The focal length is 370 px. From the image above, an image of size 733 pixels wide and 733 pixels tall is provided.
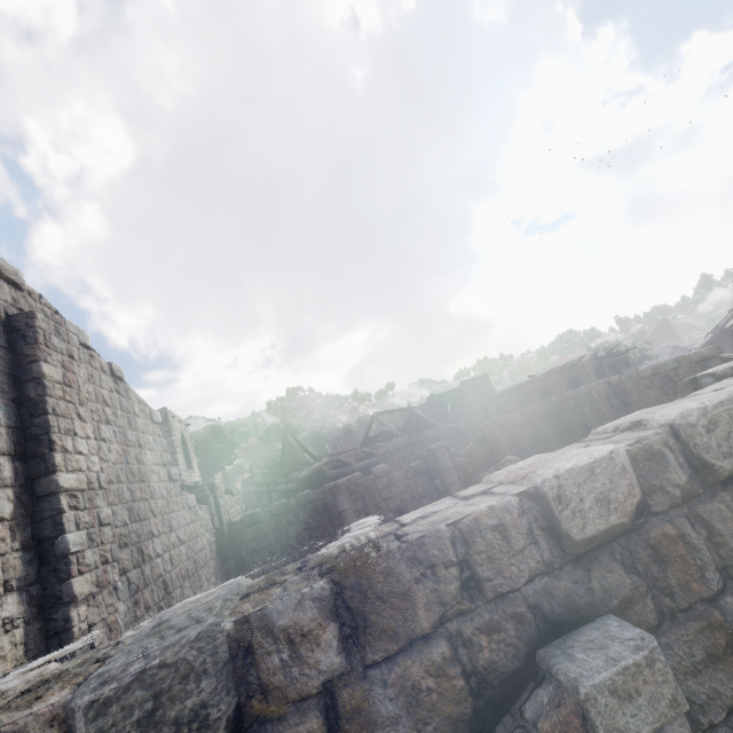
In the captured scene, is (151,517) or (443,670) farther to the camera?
(151,517)

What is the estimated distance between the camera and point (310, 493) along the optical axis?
50.0 feet

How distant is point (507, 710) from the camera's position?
1771mm

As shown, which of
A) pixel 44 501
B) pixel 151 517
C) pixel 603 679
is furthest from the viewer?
pixel 151 517

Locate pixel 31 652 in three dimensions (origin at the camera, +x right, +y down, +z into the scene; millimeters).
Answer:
(-4577, 3905, 5008)

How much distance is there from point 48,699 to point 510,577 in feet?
7.30

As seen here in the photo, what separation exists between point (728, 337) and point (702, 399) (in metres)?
49.4

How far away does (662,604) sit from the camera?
2.00 metres

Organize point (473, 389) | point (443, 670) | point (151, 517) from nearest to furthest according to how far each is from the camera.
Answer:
1. point (443, 670)
2. point (151, 517)
3. point (473, 389)

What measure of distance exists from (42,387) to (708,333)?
5675cm

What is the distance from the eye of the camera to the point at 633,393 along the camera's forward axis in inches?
679

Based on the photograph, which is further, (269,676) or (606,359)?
(606,359)

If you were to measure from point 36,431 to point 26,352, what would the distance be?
1.45m

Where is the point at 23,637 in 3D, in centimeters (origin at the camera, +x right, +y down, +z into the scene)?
(-464, 367, 496)

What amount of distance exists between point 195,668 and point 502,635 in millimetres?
1461

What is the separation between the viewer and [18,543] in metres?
5.32

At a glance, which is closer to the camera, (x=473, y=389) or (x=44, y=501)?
(x=44, y=501)

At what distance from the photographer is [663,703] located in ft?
5.08

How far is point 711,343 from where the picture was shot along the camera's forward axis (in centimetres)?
4138

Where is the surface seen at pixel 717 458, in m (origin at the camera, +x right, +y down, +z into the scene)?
(2.11, 0.55, 2.21)

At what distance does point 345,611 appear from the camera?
180cm

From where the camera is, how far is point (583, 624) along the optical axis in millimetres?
1919

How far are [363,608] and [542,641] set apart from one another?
941 millimetres
